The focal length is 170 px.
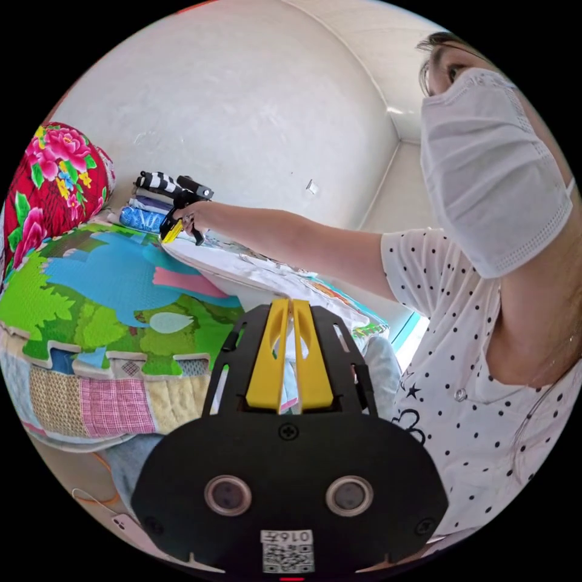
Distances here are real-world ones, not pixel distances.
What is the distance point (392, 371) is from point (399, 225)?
197.5 cm

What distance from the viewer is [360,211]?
200.1 centimetres

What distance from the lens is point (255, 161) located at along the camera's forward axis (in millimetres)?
984

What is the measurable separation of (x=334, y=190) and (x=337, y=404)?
1934mm

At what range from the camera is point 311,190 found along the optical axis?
141.4 cm

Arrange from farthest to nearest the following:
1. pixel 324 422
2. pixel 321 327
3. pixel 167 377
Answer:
pixel 167 377
pixel 321 327
pixel 324 422

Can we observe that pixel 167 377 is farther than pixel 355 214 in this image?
No

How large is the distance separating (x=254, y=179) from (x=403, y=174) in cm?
211.6

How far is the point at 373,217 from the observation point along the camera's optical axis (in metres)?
2.062

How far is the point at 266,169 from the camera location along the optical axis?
3.495 feet

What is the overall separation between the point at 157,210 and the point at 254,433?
86.6cm

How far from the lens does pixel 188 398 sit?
0.170m

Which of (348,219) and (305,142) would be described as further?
(348,219)

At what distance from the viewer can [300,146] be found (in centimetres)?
109.2

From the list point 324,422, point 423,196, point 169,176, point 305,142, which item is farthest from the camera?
point 423,196

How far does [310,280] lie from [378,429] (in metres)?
1.171

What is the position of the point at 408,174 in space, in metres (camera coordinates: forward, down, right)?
(1.680, -1.684, 1.590)

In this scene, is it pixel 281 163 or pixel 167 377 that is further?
pixel 281 163

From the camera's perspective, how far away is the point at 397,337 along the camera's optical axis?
70.60 inches

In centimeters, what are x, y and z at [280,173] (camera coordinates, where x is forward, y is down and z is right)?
(115.3, -96.9, -10.6)

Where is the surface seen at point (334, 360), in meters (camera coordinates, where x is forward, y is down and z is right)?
(0.076, 0.031, 0.019)

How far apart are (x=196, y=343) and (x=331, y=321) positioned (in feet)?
0.704

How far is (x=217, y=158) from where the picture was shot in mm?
824
